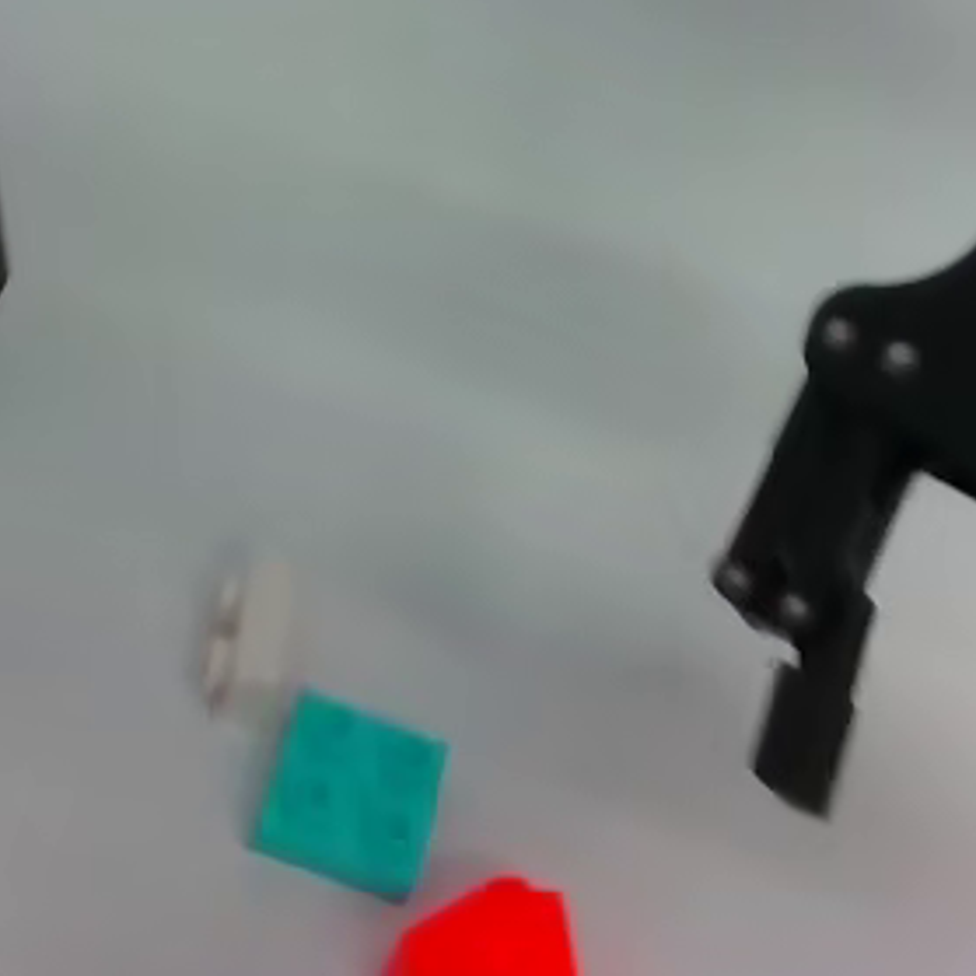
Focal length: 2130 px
Let's figure out how wide the teal block at [348, 809] is.
Around 3.1 centimeters.

